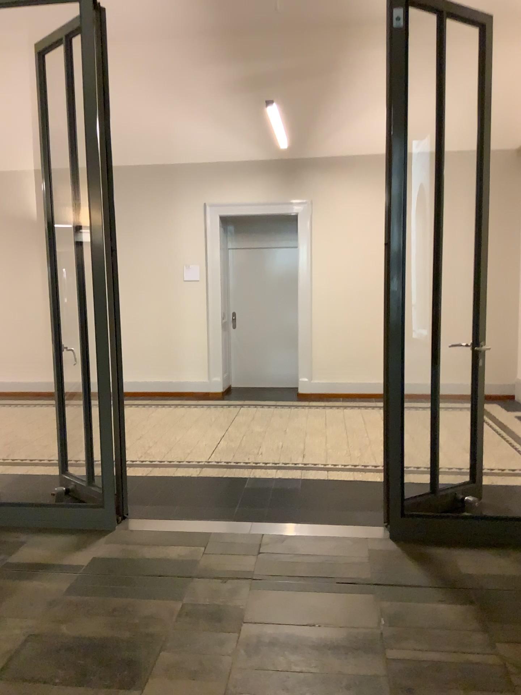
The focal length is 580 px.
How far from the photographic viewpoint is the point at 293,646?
7.70 feet

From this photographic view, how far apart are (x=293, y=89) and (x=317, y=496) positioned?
3335mm

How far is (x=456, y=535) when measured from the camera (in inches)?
127

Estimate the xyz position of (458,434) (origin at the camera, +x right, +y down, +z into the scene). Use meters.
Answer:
(1.30, 0.62, 3.76)

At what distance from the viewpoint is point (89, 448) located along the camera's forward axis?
3852 millimetres

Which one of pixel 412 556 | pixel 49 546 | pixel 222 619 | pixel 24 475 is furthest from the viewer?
pixel 24 475

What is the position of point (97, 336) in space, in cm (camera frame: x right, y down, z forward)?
(-96, -2, 343)

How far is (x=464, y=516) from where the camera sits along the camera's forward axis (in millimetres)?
3381

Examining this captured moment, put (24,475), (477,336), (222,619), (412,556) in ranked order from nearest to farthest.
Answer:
(222,619)
(412,556)
(477,336)
(24,475)

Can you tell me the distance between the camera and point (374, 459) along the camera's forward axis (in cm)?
475

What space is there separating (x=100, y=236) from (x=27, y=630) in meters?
2.09

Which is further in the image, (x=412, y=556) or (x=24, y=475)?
(x=24, y=475)

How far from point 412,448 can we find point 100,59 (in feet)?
10.1

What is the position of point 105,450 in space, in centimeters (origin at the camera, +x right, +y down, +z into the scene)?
(-92, 67, 346)

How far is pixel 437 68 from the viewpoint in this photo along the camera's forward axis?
329 cm

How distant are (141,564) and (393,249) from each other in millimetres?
2156

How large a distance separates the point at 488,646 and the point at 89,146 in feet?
10.4

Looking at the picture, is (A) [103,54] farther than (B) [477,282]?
No

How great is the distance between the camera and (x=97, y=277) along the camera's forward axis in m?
3.44

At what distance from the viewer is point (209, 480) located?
4324 mm

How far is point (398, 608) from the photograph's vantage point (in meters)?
2.59

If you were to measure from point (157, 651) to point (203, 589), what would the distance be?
480mm

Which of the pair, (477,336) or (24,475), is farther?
(24,475)
